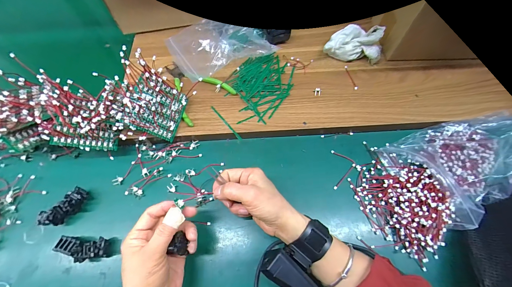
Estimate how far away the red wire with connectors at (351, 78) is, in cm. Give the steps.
Edge pixels: (346, 65), (356, 89)
Real span parallel to the image plane ≈ 5.1 cm
Apparent span = √((356 - 346)² + (89 - 65)²) = 26 px
Focal length ≈ 230 px
Distance = focal length × real span / apparent span = 230 × 5.1 / 26 = 45.1 cm
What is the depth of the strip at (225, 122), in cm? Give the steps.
Edge pixels: (212, 106), (240, 140)
Real span parallel to the image plane ≈ 7.7 cm
Apparent span = √((240 - 212)² + (140 - 106)²) = 44 px
Distance = focal length × real span / apparent span = 230 × 7.7 / 44 = 40.2 cm
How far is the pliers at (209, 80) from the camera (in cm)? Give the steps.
Edge pixels: (164, 67), (237, 94)
Real span parallel to the image plane ≈ 14.4 cm
Apparent span = √((237 - 164)² + (94 - 67)²) = 78 px
Distance = focal length × real span / apparent span = 230 × 14.4 / 78 = 42.5 cm
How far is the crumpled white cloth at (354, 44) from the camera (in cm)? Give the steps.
Edge pixels: (323, 46), (381, 52)
Real span parallel to the image plane ≈ 11.1 cm
Apparent span = √((381 - 323)² + (52 - 46)²) = 58 px
Distance = focal length × real span / apparent span = 230 × 11.1 / 58 = 44.0 cm
